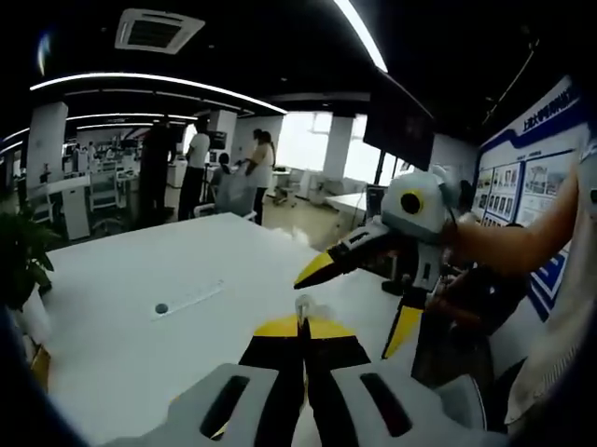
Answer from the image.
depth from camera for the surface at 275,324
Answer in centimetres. The camera is 8.7 cm from the surface at 275,324.
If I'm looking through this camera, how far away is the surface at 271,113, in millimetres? The camera is 5404 mm from the surface at 271,113.
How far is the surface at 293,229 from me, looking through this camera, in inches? 137.2 in, roughly.
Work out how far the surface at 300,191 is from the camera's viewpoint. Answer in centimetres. It's roughly 509.2 cm from the lens.
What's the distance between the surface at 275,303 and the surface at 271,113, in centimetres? Estimated: 615.2 cm.
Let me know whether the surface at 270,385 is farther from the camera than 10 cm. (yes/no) no
